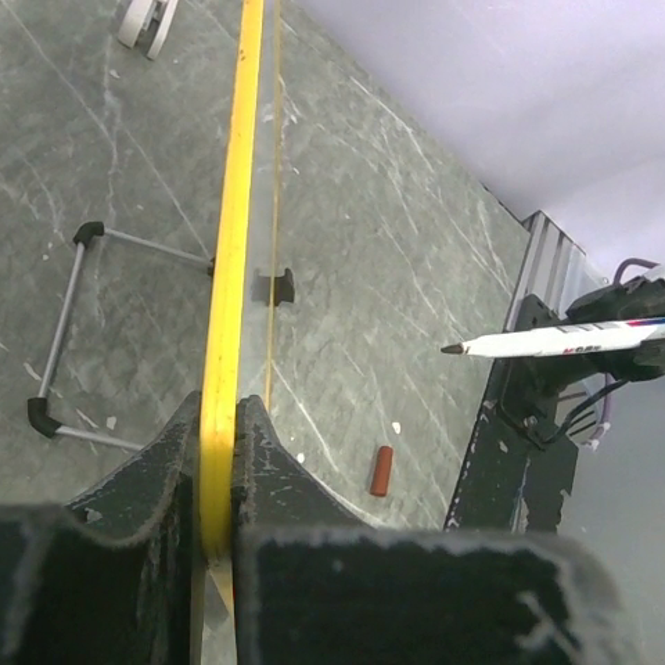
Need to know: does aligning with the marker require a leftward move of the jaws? no
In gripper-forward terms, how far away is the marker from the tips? 5.4 cm
